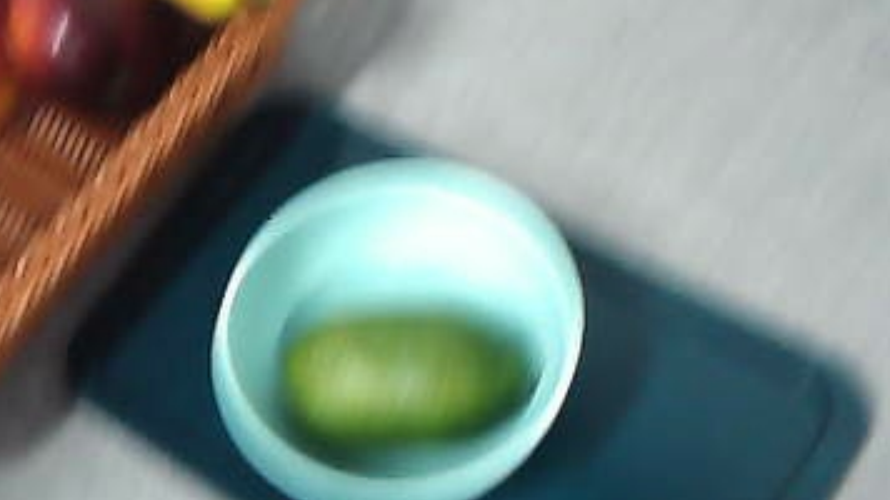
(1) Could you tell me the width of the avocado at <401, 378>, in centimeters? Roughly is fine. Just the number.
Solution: 4
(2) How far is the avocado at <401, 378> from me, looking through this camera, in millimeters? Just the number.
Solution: 366
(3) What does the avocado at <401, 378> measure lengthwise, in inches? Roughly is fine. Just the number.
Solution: 3
